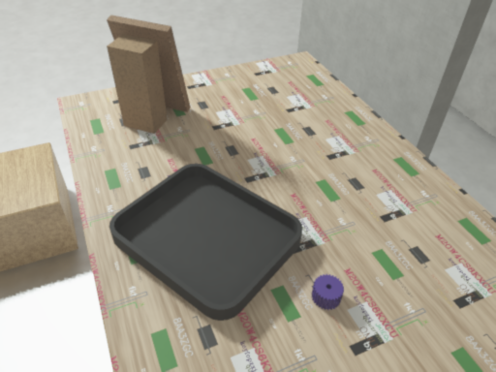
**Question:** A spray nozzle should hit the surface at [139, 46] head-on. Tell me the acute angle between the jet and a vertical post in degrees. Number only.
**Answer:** 0

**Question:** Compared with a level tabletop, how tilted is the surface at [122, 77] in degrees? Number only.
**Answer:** 90

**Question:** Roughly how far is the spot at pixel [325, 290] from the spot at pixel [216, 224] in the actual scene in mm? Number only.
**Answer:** 182

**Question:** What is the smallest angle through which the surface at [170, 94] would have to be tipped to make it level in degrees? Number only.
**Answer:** 77

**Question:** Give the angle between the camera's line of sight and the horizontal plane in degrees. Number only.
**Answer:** 43

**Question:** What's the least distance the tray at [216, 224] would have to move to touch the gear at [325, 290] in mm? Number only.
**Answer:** 50

